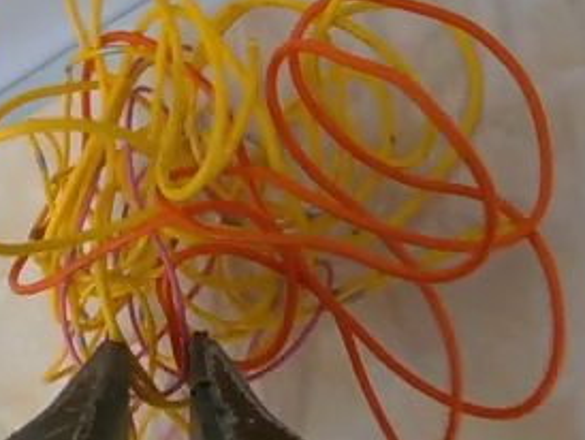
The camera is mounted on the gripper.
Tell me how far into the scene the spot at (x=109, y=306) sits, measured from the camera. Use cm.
approx. 14.6 centimetres

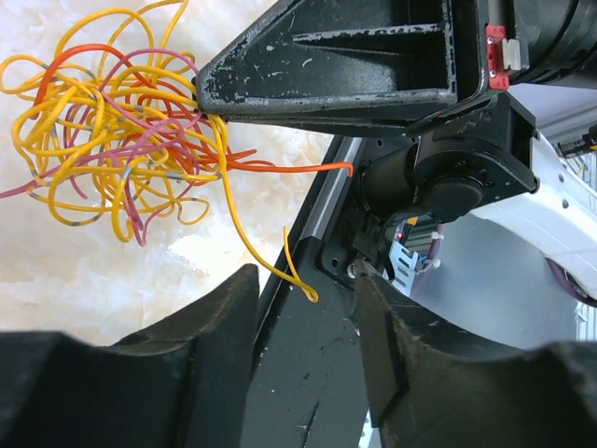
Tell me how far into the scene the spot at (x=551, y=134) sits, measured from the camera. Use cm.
approx. 56.8 centimetres

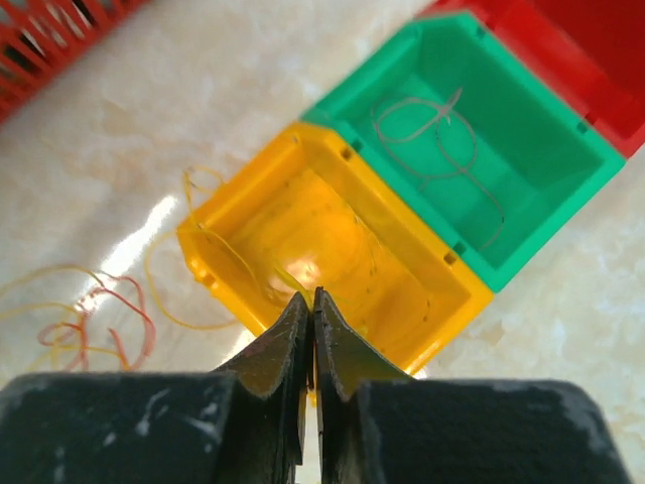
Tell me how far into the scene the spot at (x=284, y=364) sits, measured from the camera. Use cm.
approx. 8.2 centimetres

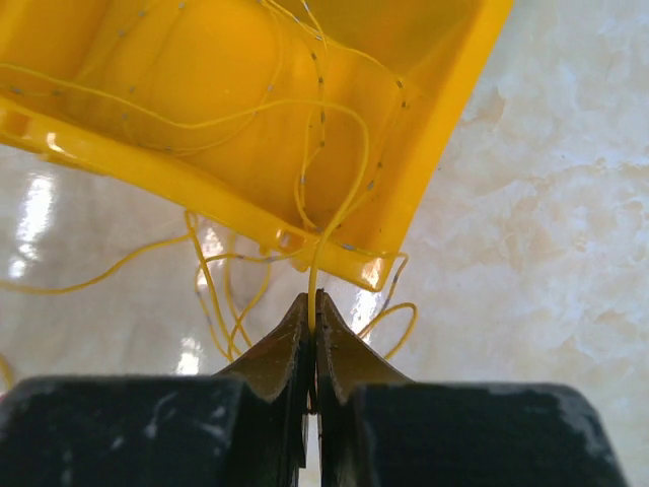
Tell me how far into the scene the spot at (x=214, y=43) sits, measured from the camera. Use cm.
approx. 19.5 centimetres

